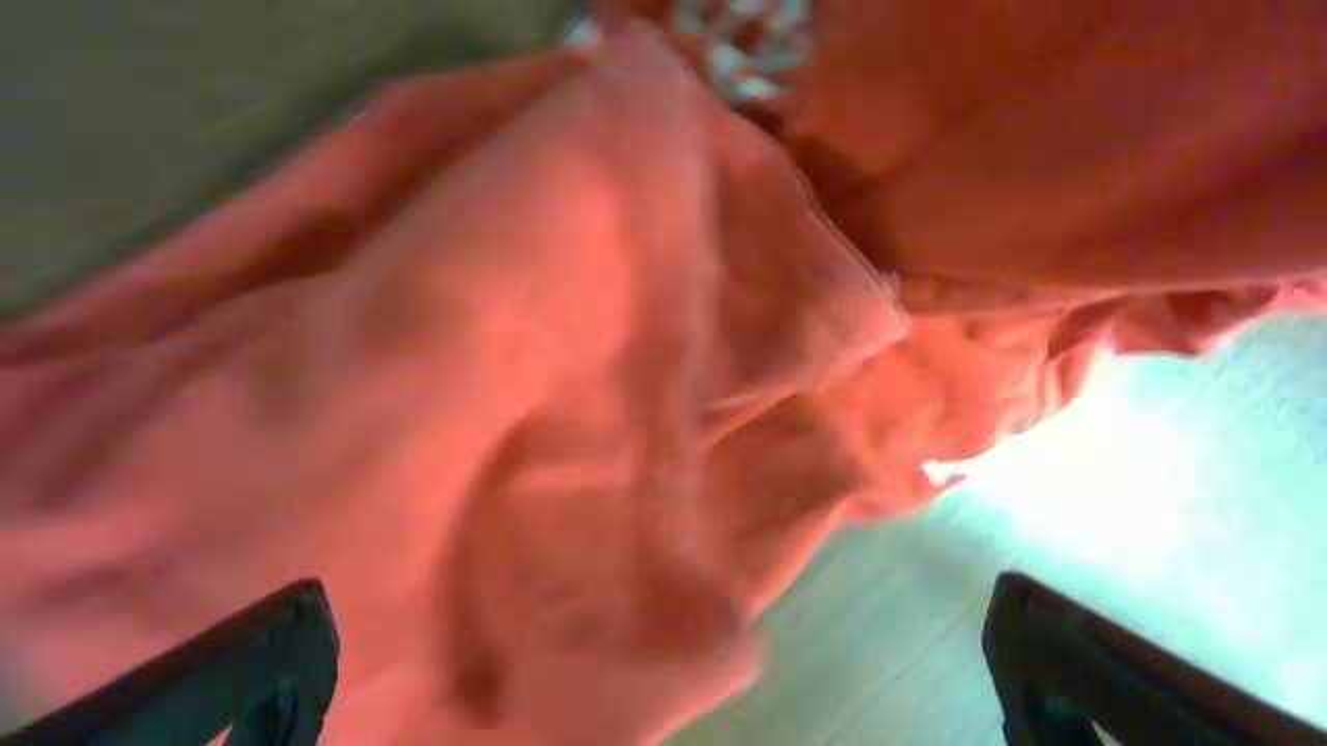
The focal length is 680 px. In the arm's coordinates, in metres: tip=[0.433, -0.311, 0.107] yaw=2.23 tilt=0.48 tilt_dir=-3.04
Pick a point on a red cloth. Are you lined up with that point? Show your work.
Red cloth: pixel (540, 394)
Spot straight below the gripper: (576, 488)
Error right in the image ≈ -0.010 m
Error up in the image ≈ 0.025 m
Image right, in the arm's axes = (cos(yaw), sin(yaw)) = (cos(2.23), sin(2.23)) = (-0.612, 0.790)
Image up, in the arm's axes = (-sin(yaw), cos(yaw)) = (-0.790, -0.612)
Move = error right × image right + error up × image up = -0.010 × (-0.612, 0.790) + 0.025 × (-0.790, -0.612) = (-0.014, -0.023) m
Goal = tip + move = (0.433, -0.311) + (-0.014, -0.023) = (0.419, -0.334) m
Length of the move = √((-0.014)² + (-0.023)²) = 0.027 m
Lined up (within 0.02 m)? 0.027 ≥ 0.02, so no
